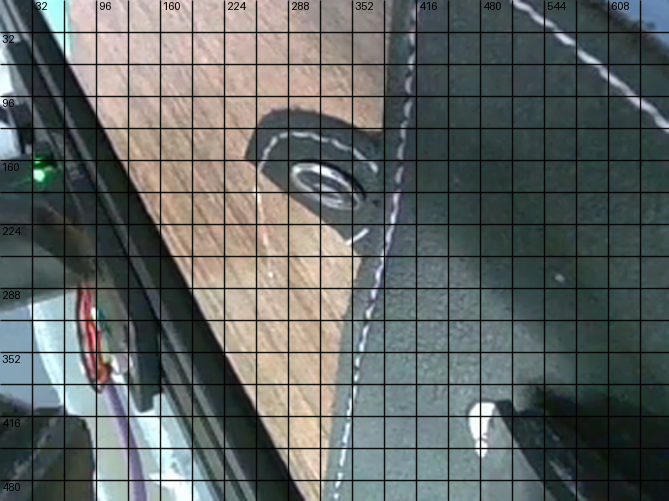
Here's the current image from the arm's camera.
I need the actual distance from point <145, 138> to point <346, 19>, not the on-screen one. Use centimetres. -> About 15.6 centimeters.
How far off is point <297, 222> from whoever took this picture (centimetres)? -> About 19.0 centimeters.
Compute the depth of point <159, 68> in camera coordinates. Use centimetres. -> About 24.7 centimeters.
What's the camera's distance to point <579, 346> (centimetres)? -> About 8.2 centimeters.
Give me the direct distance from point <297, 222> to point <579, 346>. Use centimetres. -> About 11.2 centimeters.
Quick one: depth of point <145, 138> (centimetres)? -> About 28.5 centimeters.
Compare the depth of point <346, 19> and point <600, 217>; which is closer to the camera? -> Point <600, 217>.
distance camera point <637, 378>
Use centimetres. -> About 7.7 centimeters.
